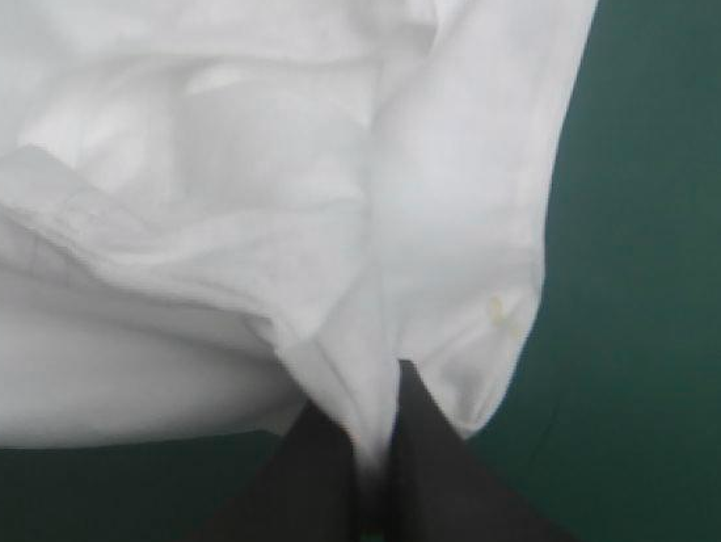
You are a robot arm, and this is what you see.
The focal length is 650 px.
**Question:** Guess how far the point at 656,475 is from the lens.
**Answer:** 21.7 cm

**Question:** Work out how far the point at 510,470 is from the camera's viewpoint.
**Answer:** 21.8 cm

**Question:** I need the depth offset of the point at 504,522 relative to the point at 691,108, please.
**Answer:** -13.4 cm

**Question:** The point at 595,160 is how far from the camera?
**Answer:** 20.7 cm

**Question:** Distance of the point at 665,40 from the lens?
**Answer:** 20.2 cm

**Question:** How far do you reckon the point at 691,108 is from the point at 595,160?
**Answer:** 3.4 cm

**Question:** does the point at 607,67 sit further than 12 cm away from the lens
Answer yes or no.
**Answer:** Yes

